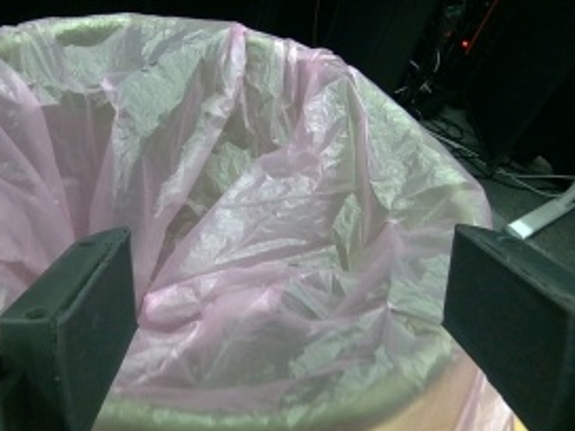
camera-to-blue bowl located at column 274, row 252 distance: not in view
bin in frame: 1
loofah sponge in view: 0
